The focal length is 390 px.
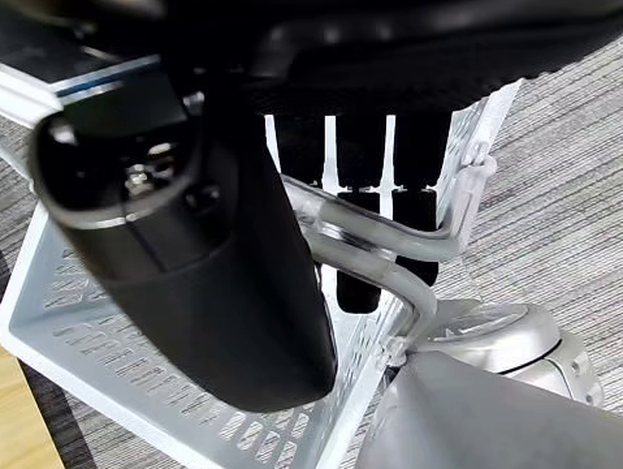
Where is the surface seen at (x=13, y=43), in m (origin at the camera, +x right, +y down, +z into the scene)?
(-0.039, -0.025, 0.054)

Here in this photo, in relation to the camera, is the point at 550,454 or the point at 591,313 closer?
the point at 550,454

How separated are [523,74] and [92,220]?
0.067m

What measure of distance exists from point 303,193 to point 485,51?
5.3 centimetres

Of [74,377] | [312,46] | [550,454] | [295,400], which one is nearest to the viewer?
[312,46]

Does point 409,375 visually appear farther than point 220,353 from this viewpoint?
Yes

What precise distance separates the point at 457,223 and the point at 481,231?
0.463 m

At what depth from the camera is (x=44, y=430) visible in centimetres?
59.6

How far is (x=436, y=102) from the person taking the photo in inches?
2.87

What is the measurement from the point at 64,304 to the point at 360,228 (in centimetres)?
33.5

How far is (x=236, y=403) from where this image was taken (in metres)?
0.088

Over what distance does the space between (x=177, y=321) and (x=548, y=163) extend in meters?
0.589

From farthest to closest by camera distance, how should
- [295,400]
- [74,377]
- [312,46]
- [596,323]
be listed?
[596,323]
[74,377]
[295,400]
[312,46]

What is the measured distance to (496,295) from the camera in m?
0.527

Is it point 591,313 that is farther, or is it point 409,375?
point 591,313

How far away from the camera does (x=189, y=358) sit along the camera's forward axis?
72mm

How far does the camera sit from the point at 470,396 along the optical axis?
0.167 meters

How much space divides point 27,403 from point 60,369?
38.7 centimetres

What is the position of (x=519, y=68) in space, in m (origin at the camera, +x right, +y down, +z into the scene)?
(0.032, -0.026, 0.060)

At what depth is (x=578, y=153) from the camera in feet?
1.699

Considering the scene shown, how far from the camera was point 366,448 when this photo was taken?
16.6 centimetres

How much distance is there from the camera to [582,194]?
0.514 m

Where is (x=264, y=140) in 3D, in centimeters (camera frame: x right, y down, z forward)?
(-0.7, -1.5, 6.4)
